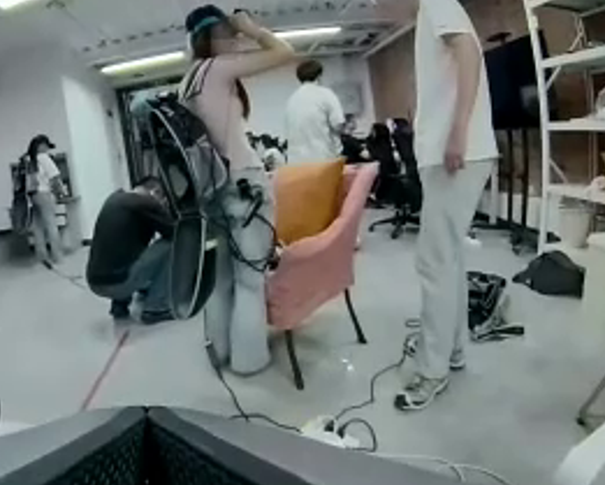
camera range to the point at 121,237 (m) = 1.77
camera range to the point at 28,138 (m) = 3.35
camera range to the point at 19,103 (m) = 3.21
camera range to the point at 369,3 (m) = 4.58
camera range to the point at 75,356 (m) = 1.53
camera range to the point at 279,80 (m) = 5.37
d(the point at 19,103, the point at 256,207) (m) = 4.13
